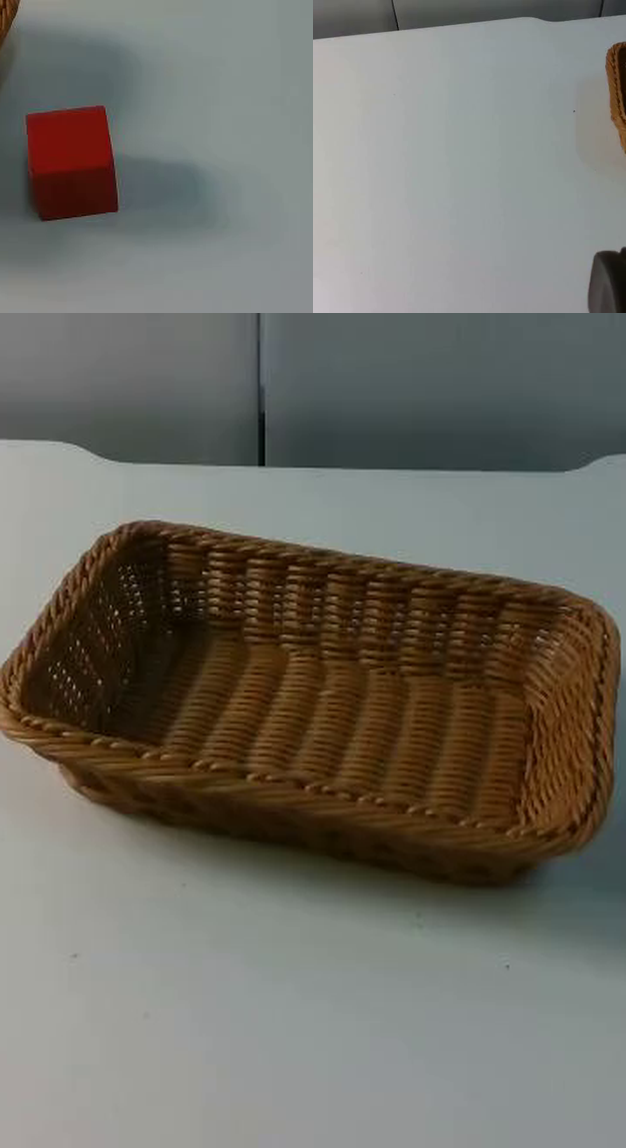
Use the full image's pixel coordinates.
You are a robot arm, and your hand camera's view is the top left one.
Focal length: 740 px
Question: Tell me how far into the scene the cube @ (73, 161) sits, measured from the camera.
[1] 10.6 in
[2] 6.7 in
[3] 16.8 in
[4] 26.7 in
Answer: 3

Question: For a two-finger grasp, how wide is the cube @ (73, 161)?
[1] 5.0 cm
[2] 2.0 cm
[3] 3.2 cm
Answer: 1

